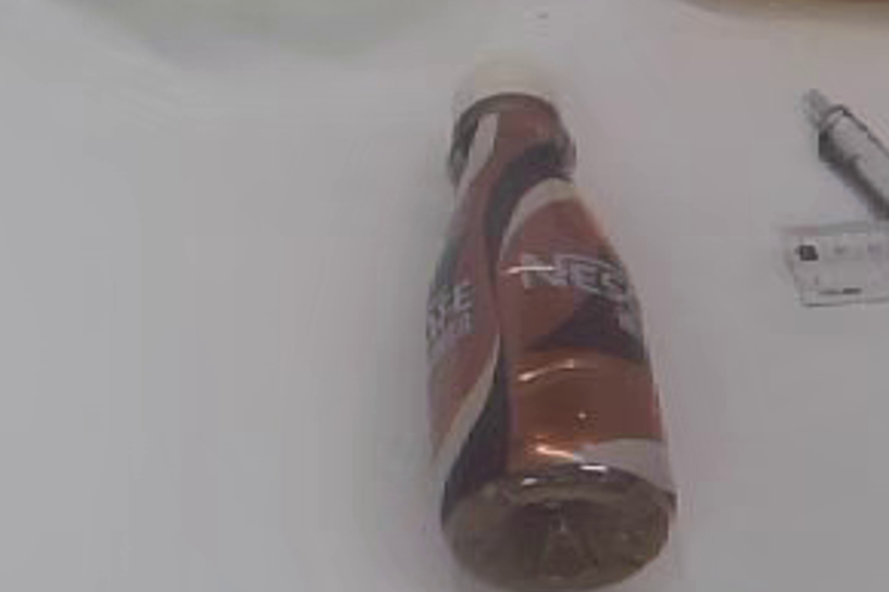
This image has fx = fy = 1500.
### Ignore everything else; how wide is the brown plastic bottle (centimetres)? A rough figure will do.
5

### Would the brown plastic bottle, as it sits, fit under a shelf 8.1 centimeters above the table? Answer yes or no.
yes

